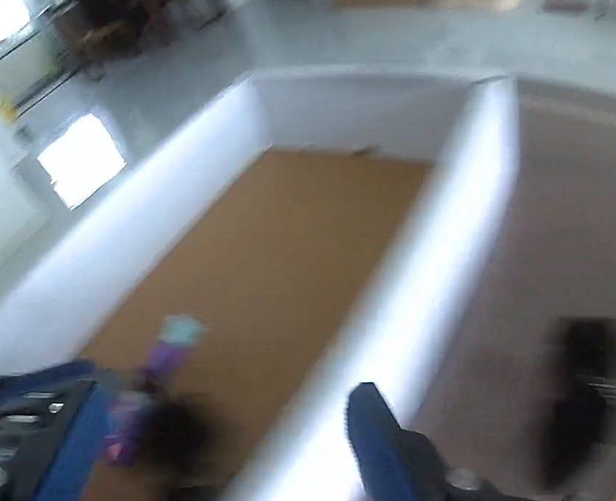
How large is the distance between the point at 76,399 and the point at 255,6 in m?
4.303

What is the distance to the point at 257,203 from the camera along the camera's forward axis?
1.539 ft

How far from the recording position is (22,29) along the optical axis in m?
3.514

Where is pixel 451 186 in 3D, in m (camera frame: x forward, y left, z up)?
(0.272, -0.092, 0.040)

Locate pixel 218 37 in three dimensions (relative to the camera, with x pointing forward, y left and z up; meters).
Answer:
(3.246, 0.650, 1.717)

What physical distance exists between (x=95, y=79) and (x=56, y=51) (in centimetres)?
72.0

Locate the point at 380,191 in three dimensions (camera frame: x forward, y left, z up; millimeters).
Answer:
(422, -70, 56)

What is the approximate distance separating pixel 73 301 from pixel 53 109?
3.695 meters

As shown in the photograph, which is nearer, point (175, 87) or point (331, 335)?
point (331, 335)

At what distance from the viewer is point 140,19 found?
359.8cm

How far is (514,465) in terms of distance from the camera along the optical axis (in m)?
0.222

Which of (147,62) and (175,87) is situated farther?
(147,62)

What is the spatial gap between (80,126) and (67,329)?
114.88 inches

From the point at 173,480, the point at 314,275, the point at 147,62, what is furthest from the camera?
the point at 147,62

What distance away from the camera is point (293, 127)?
50.0 cm

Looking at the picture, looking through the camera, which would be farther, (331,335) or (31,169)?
(31,169)

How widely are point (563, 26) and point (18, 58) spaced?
4.453m

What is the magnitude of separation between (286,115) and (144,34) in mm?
4005

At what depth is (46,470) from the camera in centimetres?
6.6

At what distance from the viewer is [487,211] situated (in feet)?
1.189

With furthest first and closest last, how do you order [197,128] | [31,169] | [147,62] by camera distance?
[147,62] > [31,169] > [197,128]

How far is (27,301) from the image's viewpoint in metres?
0.354

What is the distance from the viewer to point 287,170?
49.5cm
